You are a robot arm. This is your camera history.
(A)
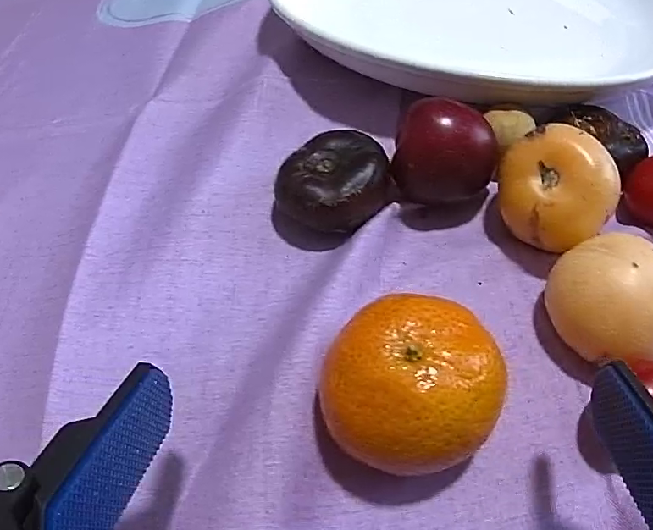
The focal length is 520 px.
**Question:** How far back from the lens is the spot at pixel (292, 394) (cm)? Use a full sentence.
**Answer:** Seen from the camera, the spot at pixel (292, 394) lies at a depth of 15.4 cm.

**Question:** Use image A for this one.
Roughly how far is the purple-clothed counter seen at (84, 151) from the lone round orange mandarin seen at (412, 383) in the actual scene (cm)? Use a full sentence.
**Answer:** distance from the purple-clothed counter seen at (84, 151) to the lone round orange mandarin seen at (412, 383) is roughly 20.6 cm

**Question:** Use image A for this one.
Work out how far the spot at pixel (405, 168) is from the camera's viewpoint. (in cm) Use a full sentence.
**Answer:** The distance from the camera to the spot at pixel (405, 168) comes out to 18.0 cm.

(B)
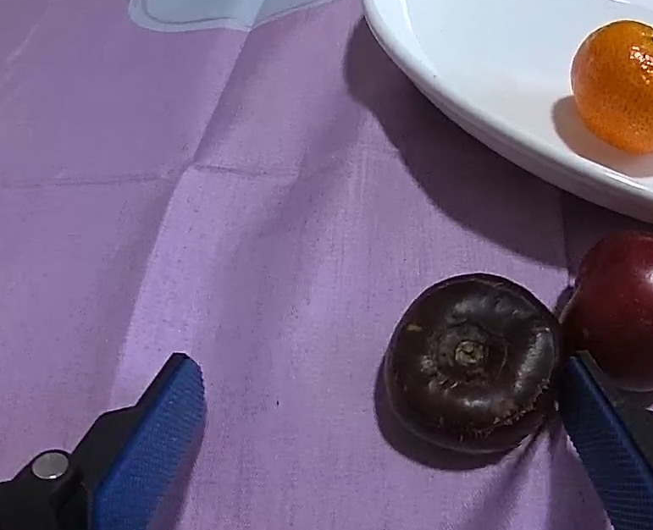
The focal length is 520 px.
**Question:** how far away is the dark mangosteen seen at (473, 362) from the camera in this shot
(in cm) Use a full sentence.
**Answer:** The distance from the camera to the dark mangosteen seen at (473, 362) is 11.1 cm.

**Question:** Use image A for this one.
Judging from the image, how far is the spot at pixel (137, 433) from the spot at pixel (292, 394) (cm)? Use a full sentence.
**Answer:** The spot at pixel (137, 433) and the spot at pixel (292, 394) sit about 6.3 cm from each other.

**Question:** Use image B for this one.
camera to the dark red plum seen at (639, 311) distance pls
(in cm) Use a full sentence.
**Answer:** From the lens, the dark red plum seen at (639, 311) is about 10.0 cm away.

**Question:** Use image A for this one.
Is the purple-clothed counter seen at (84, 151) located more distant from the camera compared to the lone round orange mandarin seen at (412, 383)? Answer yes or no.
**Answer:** Yes.

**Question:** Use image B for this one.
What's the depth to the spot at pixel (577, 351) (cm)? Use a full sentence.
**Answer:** The camera is separated from the spot at pixel (577, 351) by 10.8 cm.

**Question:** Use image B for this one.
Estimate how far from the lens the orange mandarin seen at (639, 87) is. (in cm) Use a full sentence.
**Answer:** Measured from the camera, the orange mandarin seen at (639, 87) is 13.3 cm away.

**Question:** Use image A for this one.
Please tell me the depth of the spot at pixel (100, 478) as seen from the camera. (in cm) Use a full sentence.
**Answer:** The camera sees the spot at pixel (100, 478) at a depth of 8.2 cm.

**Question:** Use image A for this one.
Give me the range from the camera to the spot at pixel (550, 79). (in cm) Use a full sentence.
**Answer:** The camera depth at the spot at pixel (550, 79) is 18.4 cm.

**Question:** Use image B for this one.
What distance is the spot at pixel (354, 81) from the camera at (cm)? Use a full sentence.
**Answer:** Measured from the camera, the spot at pixel (354, 81) is 20.6 cm away.

